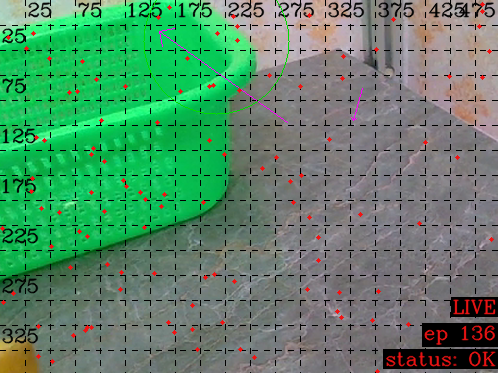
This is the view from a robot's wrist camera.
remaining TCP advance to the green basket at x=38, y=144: 13.2 centimeters
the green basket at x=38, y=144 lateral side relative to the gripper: left
